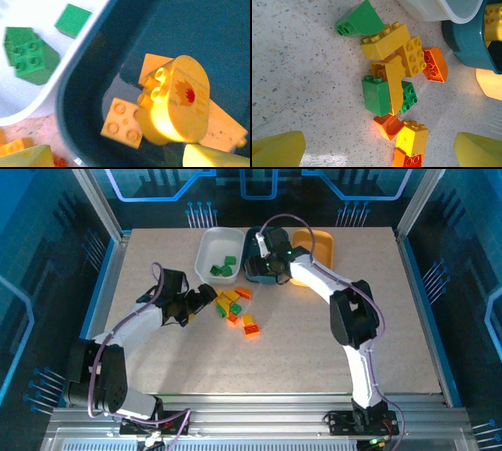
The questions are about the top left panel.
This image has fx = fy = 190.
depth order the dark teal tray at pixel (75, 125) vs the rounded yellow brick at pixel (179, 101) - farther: dark teal tray
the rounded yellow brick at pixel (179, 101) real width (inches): 2.0
